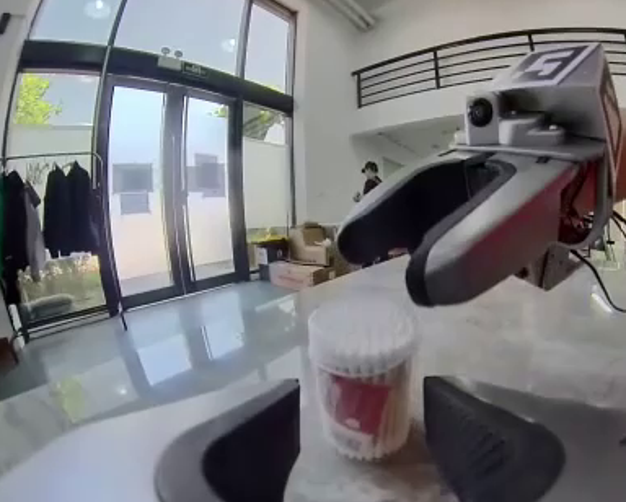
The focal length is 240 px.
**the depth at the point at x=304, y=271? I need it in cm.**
About 249.6 centimeters

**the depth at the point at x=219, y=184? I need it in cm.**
About 266.5 centimeters

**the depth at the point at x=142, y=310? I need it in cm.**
About 208.0 centimeters

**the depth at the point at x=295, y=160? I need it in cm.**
About 326.3 centimeters

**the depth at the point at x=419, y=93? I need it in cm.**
About 295.1 centimeters

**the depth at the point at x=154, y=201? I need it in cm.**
About 222.8 centimeters

